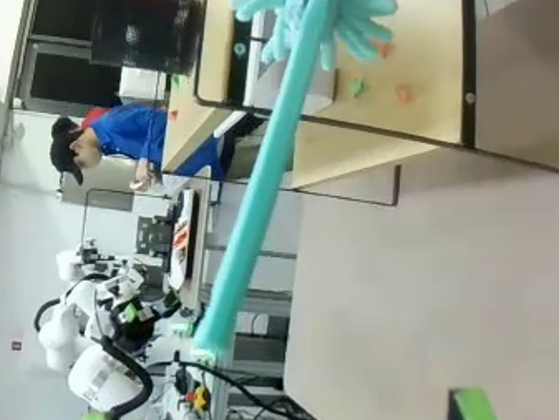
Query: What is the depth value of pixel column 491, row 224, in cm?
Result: 63.0
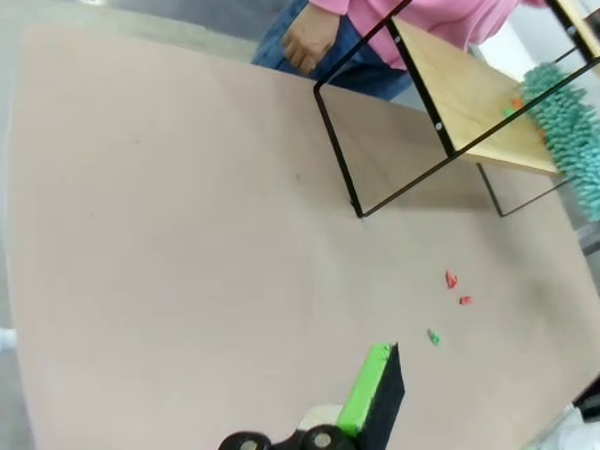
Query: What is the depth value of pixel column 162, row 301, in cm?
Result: 44.3
